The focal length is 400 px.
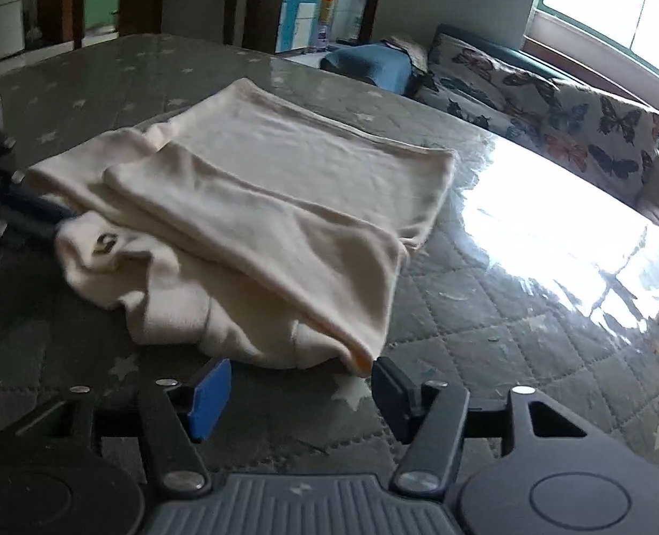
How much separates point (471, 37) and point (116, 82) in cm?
175.3

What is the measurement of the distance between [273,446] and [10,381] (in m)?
0.140

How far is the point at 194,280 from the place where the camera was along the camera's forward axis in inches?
8.43

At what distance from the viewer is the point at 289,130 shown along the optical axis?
0.408 metres

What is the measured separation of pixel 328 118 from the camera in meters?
0.458

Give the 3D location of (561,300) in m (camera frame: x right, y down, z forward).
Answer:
(0.189, 0.027, 0.286)

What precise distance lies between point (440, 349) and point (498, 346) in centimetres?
4.4

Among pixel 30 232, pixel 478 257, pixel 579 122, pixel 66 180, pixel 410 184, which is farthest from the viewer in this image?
pixel 579 122

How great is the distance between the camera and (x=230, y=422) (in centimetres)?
17.2

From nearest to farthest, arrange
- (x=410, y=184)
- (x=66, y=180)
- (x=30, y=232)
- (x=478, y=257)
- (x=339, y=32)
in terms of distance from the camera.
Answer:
(x=30, y=232) → (x=66, y=180) → (x=478, y=257) → (x=410, y=184) → (x=339, y=32)

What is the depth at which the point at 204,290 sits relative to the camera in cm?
21.0

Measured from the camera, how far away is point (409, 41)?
1720 mm

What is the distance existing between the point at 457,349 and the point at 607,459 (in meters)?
0.178

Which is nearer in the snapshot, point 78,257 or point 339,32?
point 78,257

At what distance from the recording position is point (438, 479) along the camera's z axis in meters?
0.057

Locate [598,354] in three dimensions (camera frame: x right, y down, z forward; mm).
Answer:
(205, 65, 249)

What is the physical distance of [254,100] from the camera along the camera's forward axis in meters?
0.444

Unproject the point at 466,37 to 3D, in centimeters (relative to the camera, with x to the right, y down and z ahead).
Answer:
(68.5, -111.3, 163.8)

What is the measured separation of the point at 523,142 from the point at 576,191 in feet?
3.913

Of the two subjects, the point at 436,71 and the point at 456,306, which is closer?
the point at 456,306

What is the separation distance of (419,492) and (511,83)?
6.107 feet

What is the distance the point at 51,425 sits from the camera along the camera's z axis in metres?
0.067

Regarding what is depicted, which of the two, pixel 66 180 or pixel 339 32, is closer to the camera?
pixel 66 180
